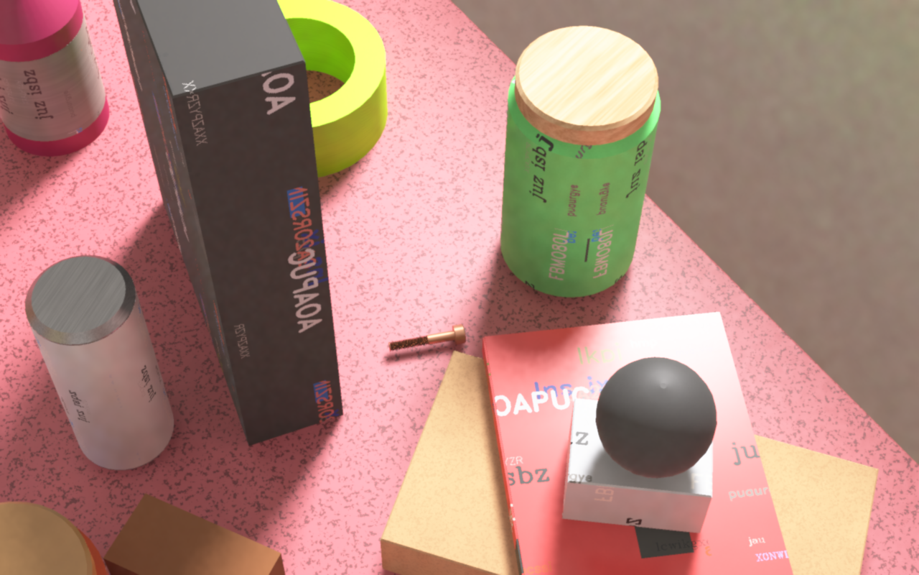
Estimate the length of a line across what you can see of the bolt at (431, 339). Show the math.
Actual span ≈ 4.4 cm
Opposite edges: (389, 348), (465, 333)
Span in the image = √((465 − 389)² + (348 − 333)²) = 77 px
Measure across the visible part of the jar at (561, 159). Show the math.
Actual span ≈ 7.9 cm
Opposite edges: (505, 156), (649, 166)
Span in the image = √((649 − 505)² + (166 − 156)²) = 144 px
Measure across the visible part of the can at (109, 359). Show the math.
Actual span ≈ 5.1 cm
Opposite edges: (52, 377), (152, 347)
Span in the image = √((152 − 52)² + (377 − 347)²) = 104 px
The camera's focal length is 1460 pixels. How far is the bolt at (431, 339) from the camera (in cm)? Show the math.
Depth = focal length × actual span / span in the image = 1460 × 4.4 / 77 = 83.4 cm
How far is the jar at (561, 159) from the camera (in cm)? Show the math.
Depth = focal length × actual span / span in the image = 1460 × 7.9 / 144 = 80.1 cm
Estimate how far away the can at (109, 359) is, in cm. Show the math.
Depth = focal length × actual span / span in the image = 1460 × 5.1 / 104 = 71.6 cm
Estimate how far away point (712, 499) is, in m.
0.739
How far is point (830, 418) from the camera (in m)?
0.826
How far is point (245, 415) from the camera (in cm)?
78.5
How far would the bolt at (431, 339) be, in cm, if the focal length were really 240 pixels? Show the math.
Depth = focal length × actual span / span in the image = 240 × 4.4 / 77 = 13.7 cm
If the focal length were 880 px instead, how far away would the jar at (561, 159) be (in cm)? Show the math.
Depth = focal length × actual span / span in the image = 880 × 7.9 / 144 = 48.3 cm
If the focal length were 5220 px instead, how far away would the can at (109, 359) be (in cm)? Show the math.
Depth = focal length × actual span / span in the image = 5220 × 5.1 / 104 = 256.0 cm
